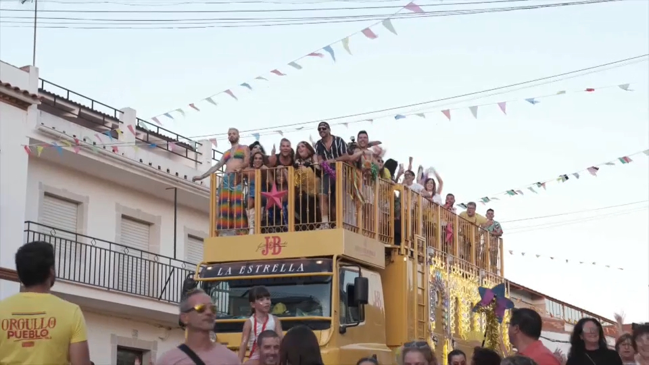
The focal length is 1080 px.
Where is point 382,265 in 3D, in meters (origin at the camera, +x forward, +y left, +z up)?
(14.48, -0.78, -1.12)

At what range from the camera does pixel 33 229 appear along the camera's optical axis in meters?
20.6

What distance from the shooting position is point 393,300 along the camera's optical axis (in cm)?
1445

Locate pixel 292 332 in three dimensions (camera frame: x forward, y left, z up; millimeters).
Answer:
(7648, 227, -1059)

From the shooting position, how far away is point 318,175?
1462 centimetres

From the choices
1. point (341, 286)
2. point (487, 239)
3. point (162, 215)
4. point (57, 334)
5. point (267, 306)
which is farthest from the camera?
point (162, 215)

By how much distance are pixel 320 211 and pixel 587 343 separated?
18.1 feet

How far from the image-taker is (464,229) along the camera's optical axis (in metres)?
17.7

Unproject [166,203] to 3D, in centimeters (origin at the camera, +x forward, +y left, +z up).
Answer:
(2494, 364, -49)

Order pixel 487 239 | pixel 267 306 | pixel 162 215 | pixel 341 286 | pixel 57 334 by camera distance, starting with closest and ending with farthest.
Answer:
pixel 57 334 < pixel 267 306 < pixel 341 286 < pixel 487 239 < pixel 162 215

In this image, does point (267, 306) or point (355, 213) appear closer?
point (267, 306)

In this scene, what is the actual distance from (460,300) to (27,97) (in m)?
9.03

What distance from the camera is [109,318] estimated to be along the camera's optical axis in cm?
2241

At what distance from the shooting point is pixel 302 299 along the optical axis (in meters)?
13.2

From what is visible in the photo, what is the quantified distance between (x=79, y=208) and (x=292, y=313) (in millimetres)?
10461

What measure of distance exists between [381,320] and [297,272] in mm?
1479

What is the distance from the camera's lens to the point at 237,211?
15.0 meters

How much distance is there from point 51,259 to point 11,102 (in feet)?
47.6

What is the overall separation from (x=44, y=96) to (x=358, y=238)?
35.8ft

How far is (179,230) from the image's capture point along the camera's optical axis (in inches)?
997

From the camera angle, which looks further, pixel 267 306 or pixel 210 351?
pixel 267 306

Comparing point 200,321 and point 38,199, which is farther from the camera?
point 38,199

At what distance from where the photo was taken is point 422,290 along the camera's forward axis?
15.0m
